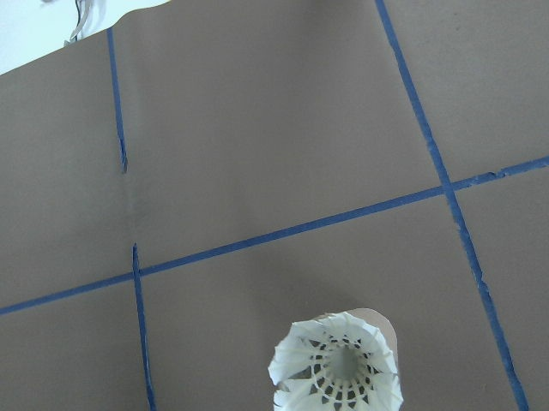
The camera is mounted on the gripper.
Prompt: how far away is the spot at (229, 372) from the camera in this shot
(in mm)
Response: 466 mm

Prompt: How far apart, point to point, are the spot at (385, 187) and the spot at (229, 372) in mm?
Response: 279 mm

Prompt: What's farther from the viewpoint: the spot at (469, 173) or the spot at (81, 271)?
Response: the spot at (81, 271)

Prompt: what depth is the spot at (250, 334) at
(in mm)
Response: 469 mm

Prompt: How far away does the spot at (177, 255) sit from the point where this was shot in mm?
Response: 517 mm

